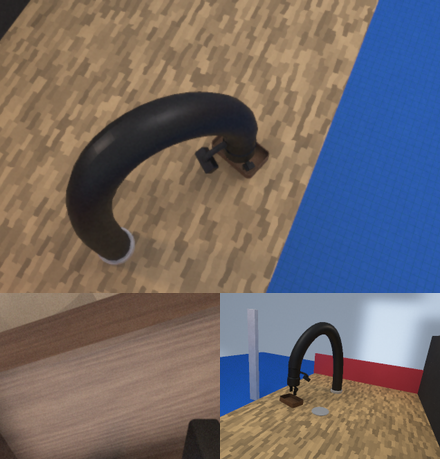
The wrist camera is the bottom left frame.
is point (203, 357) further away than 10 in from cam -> nope
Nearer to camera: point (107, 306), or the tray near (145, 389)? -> point (107, 306)
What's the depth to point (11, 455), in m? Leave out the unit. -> 0.173
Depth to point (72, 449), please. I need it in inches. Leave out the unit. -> 7.0
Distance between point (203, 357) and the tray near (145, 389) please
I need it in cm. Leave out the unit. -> 2.7
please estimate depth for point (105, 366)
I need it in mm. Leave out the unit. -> 151
